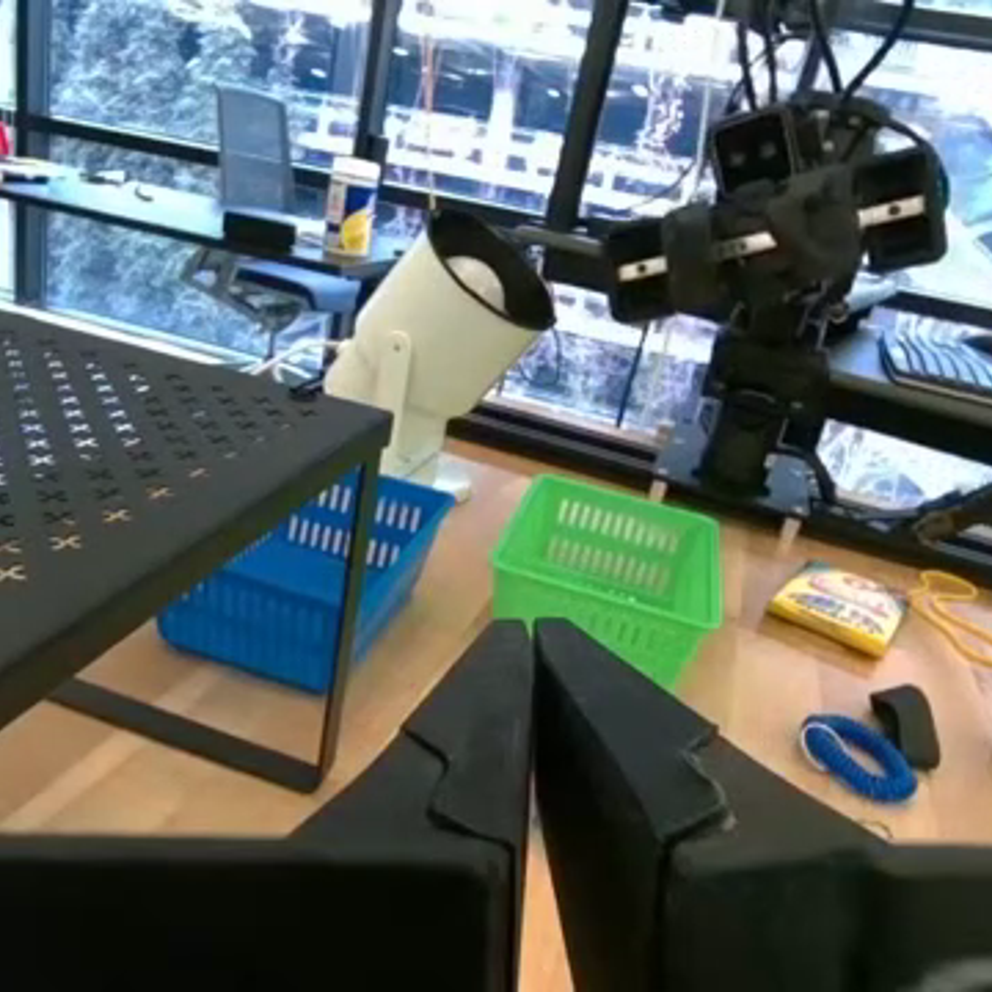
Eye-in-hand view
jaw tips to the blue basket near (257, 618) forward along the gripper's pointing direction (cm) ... 25.4
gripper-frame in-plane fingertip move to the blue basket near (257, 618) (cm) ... 9.1 to the left, 12.5 down
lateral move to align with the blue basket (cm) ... 9.1 to the left
